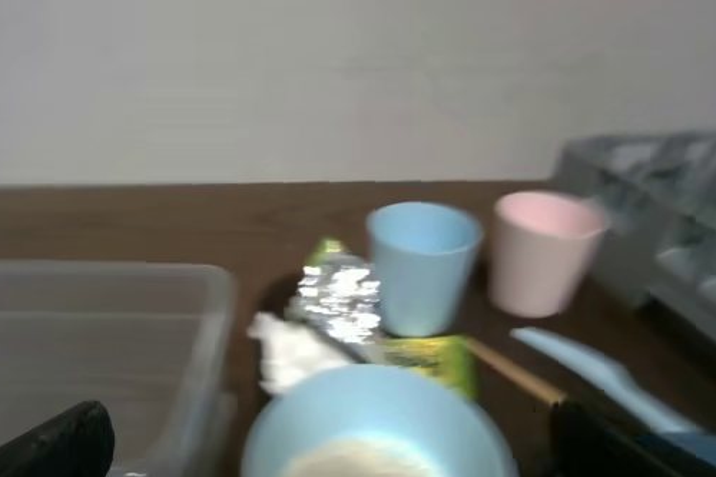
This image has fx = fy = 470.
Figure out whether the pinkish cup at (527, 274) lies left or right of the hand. right
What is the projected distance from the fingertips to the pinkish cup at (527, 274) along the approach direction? 9in
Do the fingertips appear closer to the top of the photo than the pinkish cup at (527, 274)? no
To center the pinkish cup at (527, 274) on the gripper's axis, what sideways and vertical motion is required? right 6in and down 4in
